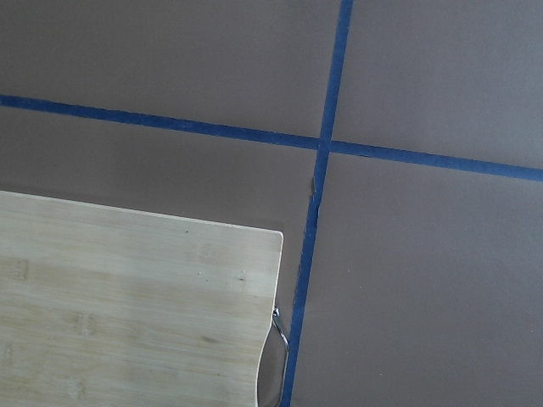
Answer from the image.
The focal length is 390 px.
- lens-to-spot at pixel (165, 156) distance (m): 0.34
- real distance the spot at pixel (99, 103) to the spot at pixel (2, 151) (m): 0.10
- the spot at pixel (99, 103) camera depth (m): 0.34
- the spot at pixel (2, 151) z-depth (m): 0.35
- direct distance the spot at pixel (267, 291)–the spot at pixel (165, 156) (m): 0.15
- Distance (the spot at pixel (92, 111), the spot at pixel (241, 61)) (m): 0.14
